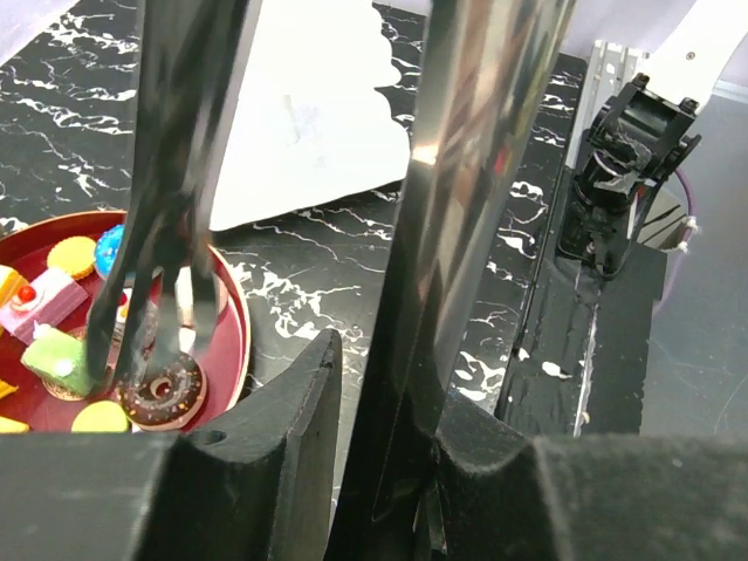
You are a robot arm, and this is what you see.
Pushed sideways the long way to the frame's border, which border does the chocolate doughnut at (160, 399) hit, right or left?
Right
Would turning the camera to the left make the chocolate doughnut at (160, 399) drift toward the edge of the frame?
No
